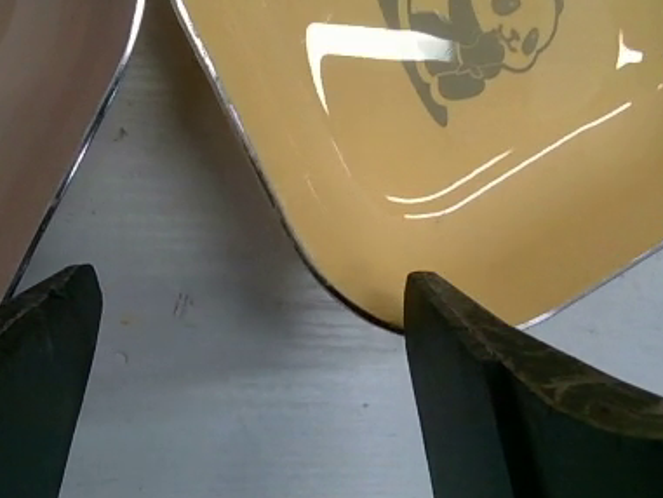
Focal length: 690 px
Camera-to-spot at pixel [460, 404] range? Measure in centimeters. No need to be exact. 11
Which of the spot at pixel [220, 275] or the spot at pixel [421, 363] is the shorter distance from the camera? spot at pixel [421, 363]
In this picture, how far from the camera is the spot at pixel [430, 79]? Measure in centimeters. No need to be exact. 18
